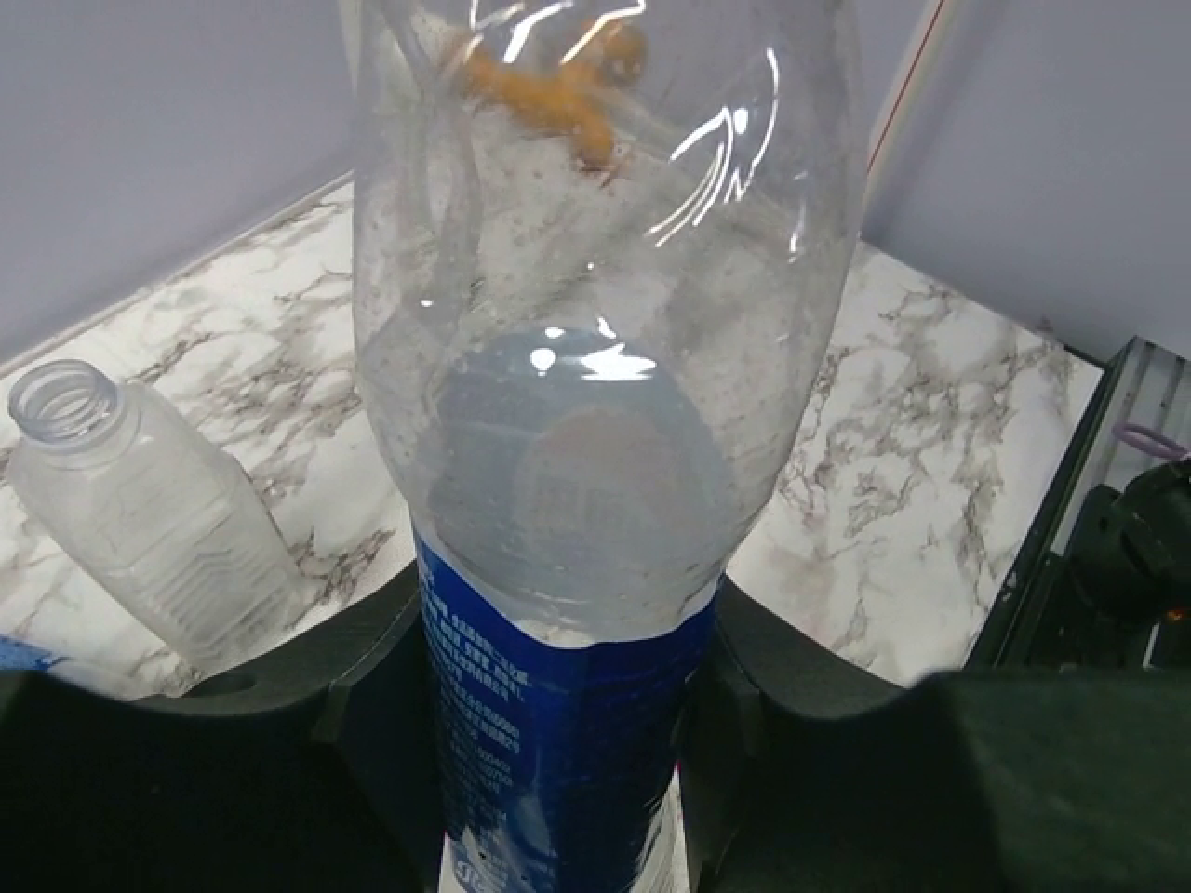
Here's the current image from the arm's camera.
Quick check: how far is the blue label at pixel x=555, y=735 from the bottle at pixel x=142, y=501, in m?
0.338

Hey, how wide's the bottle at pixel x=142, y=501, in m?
0.078

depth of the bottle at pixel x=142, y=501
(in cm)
33.0

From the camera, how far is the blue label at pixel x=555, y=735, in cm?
6.3

